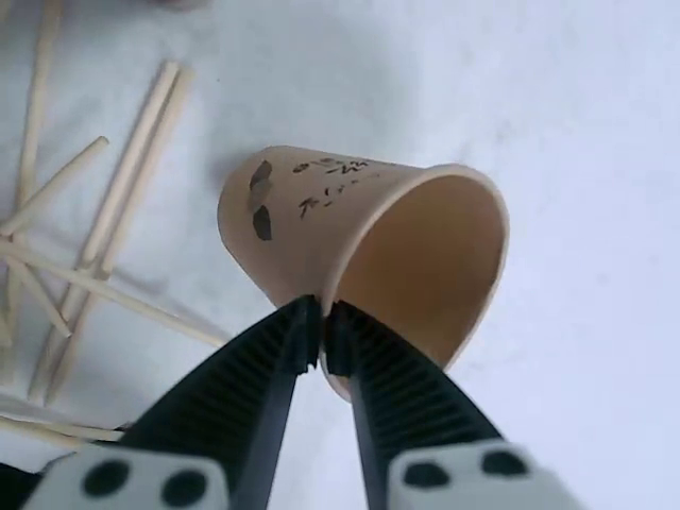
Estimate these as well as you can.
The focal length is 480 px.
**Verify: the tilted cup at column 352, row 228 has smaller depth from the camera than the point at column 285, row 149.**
yes

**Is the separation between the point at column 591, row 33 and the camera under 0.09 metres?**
no

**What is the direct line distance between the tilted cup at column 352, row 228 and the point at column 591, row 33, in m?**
0.145 metres

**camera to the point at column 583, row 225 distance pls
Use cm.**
22.5 centimetres

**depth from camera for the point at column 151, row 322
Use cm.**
23.8 centimetres

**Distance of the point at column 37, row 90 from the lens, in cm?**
19.6 centimetres

